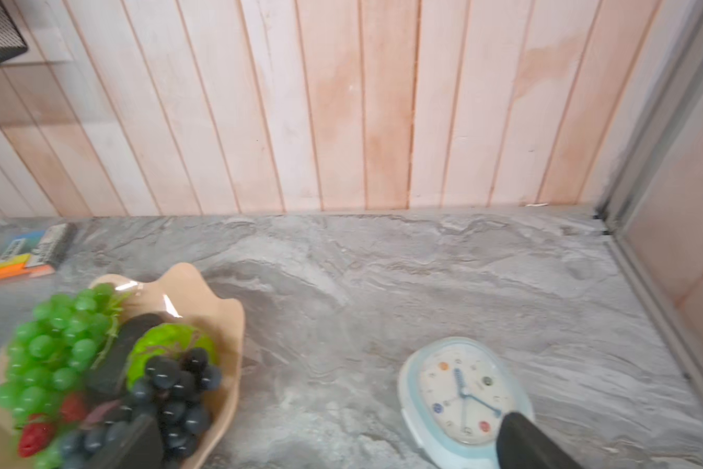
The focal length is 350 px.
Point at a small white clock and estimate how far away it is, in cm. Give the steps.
Position in the image: (460, 391)
Edges: (419, 445), (505, 367)
Apparent size = sqrt((505 - 419)^2 + (445 - 367)^2) = 116 px
Actual size: about 10.0 cm
Distance = focal length * actual size / apparent size = 350 * 10.0 / 116 = 30.2 cm
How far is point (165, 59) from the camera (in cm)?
45.8
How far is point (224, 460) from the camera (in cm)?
31.5
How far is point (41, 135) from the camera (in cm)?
54.6
